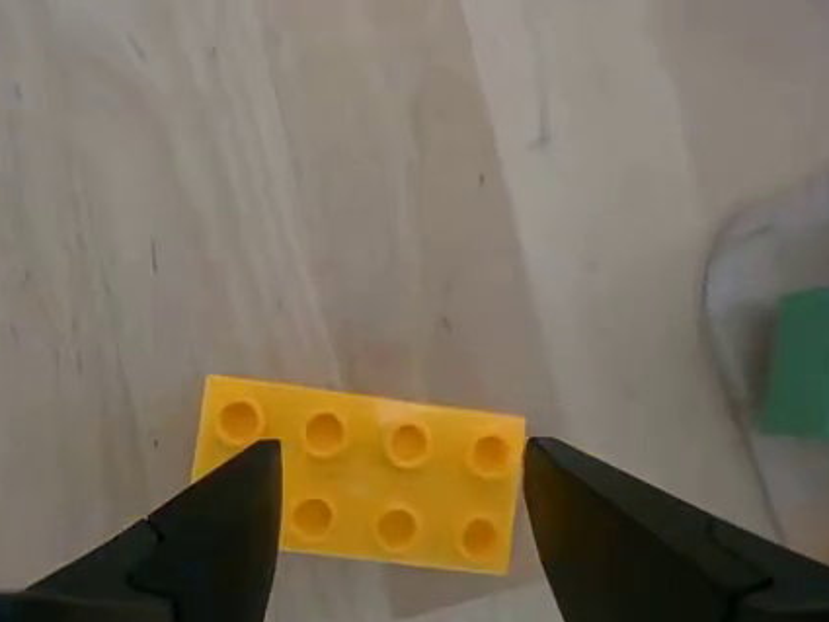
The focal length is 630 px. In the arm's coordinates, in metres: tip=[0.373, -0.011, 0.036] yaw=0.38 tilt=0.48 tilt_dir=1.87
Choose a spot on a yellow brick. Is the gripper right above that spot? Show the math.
Yellow brick: at (404, 468)
Spot straight below the gripper: (391, 457)
Gap right in the image ≈ 0.003 m
Gap up in the image ≈ -0.002 m
Image right, in the arm's axes = (cos(yaw), sin(yaw)) = (cos(0.38), sin(0.38)) = (0.929, 0.371)
Image up, in the arm's axes = (-sin(yaw), cos(yaw)) = (-0.371, 0.929)
Move = gap right × image right + gap up × image up = 0.003 × (0.929, 0.371) + (-0.002) × (-0.371, 0.929) = (0.004, -0.001) m
Goal = tip + move = (0.373, -0.011) + (0.004, -0.001) = (0.377, -0.012) m
Distance to move = √(0.004² + (-0.001)²) = 0.004 m
Lined up (within 0.02 m)? 0.004 < 0.02, so yes
